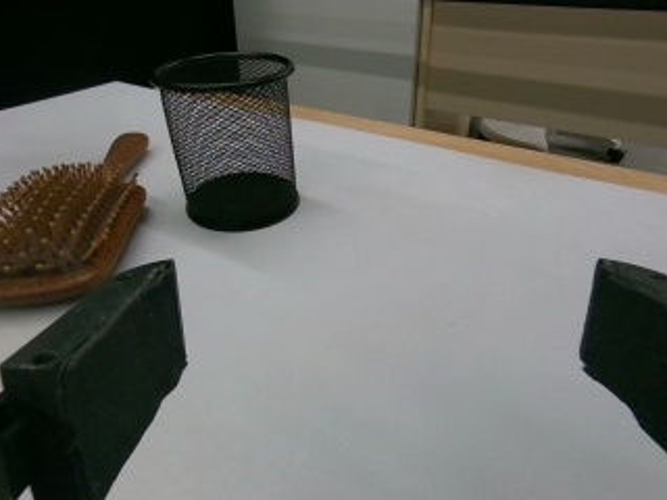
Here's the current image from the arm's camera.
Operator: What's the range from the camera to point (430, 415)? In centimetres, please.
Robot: The distance from the camera to point (430, 415) is 18.4 centimetres.
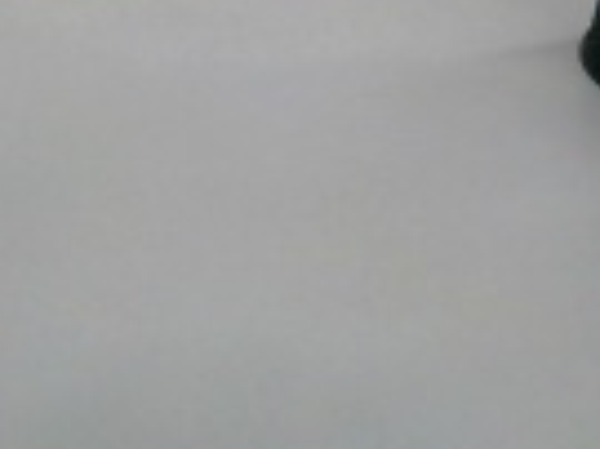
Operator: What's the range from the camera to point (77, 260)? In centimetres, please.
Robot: The distance from the camera to point (77, 260) is 25.9 centimetres.
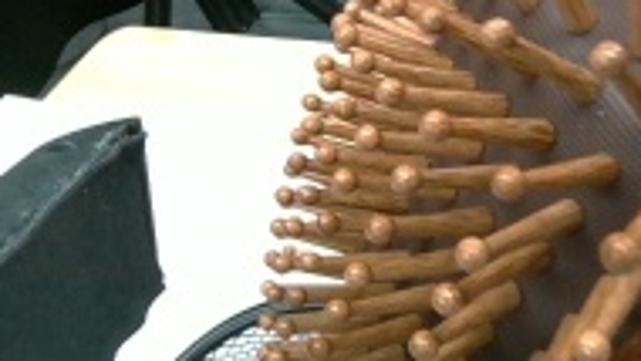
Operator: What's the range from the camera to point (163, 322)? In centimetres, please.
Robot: The distance from the camera to point (163, 322) is 34.8 centimetres.
